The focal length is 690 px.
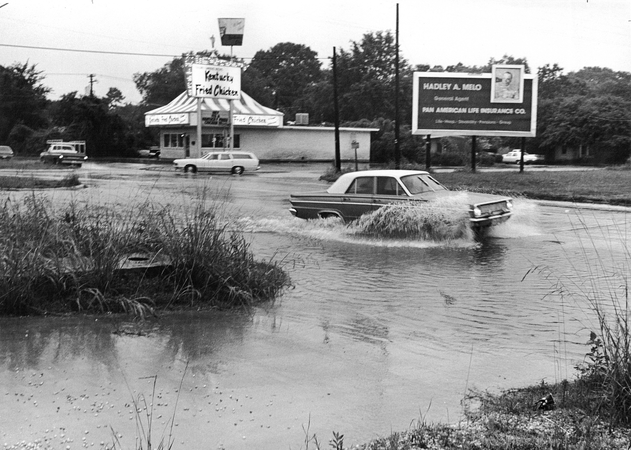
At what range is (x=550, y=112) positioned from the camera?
208ft

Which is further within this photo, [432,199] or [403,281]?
[432,199]

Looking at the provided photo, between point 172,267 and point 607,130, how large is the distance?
5322 cm

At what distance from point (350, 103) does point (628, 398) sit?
76.9 meters

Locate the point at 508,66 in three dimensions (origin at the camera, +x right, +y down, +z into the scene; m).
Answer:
(9.33, -7.69, 33.59)

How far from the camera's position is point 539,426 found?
421 centimetres

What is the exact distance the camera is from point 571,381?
5293 mm

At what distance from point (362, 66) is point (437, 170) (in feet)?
132

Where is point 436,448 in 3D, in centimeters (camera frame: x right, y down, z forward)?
(69, 127, 394)

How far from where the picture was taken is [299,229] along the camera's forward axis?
48.7ft

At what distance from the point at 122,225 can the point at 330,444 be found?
206 inches

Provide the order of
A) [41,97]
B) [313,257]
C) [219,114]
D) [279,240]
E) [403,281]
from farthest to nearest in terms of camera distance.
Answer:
1. [41,97]
2. [219,114]
3. [279,240]
4. [313,257]
5. [403,281]

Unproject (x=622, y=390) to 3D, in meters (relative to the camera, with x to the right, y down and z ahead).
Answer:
(1.91, 1.03, 4.31)

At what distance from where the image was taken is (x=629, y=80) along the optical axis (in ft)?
212

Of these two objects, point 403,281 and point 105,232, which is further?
point 403,281

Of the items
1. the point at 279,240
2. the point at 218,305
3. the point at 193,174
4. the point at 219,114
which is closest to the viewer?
the point at 218,305

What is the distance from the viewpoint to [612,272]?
32.9ft

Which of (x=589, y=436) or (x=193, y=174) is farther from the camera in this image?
(x=193, y=174)

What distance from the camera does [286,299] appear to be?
847cm

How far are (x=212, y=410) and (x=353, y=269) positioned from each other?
606 centimetres

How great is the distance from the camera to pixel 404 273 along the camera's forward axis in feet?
33.6

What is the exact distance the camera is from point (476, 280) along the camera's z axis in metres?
9.74

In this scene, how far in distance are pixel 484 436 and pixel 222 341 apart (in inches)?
122
